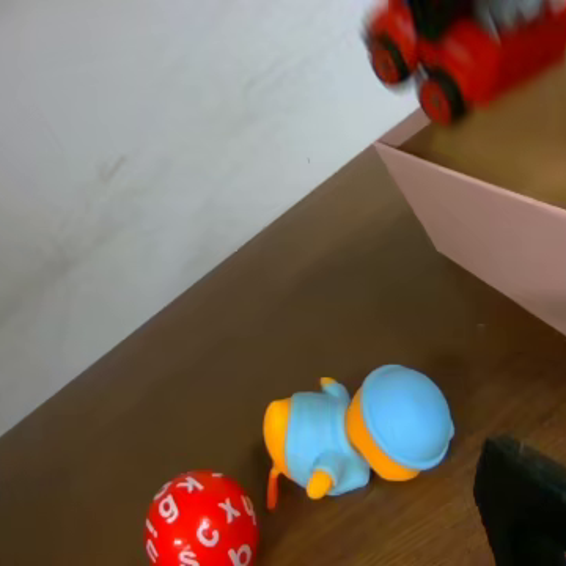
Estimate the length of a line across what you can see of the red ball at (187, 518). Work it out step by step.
Real span ≈ 6.0 cm
Endpoints: (147, 518), (257, 518)
Apparent span = 257 - 147 = 110 px
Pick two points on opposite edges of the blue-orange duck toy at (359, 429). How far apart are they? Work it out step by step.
Real span ≈ 10.1 cm
Endpoints: (268, 449), (448, 411)
Apparent span = sqrt((448 - 268)^2 + (449 - 411)^2) = 184 px
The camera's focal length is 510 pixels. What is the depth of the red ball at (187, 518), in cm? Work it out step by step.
Distance from the camera = focal length * real span / apparent span = 510 * 6.0 / 110 = 27.8 cm
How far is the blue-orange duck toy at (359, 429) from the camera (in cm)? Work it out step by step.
Distance from the camera = focal length * real span / apparent span = 510 * 10.1 / 184 = 28.0 cm
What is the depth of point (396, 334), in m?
0.356
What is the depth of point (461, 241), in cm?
31.1
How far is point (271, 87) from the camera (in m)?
0.569
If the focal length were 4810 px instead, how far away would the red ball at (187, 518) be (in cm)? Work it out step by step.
Distance from the camera = focal length * real span / apparent span = 4810 * 6.0 / 110 = 262.4 cm
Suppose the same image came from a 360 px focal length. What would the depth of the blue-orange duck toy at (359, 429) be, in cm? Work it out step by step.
Distance from the camera = focal length * real span / apparent span = 360 * 10.1 / 184 = 19.8 cm
